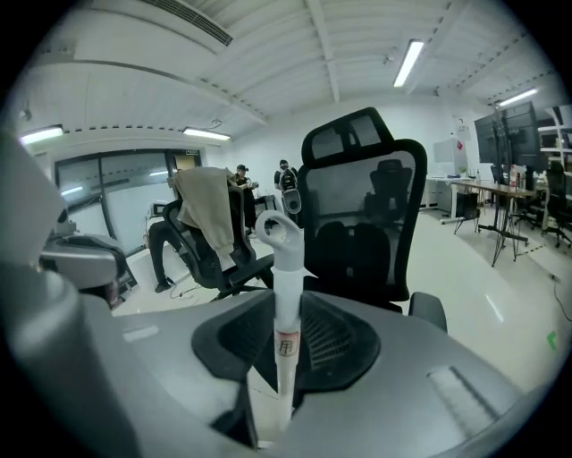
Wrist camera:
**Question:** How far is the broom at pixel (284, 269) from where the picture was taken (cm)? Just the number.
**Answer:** 9.9

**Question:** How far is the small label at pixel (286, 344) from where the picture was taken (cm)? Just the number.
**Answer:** 10.2

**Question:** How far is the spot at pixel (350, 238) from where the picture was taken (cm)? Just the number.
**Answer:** 49.8

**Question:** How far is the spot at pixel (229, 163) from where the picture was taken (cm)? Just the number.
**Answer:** 370.2

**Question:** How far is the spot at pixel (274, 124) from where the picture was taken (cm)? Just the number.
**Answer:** 298.2

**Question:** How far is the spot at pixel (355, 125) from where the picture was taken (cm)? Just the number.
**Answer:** 38.4

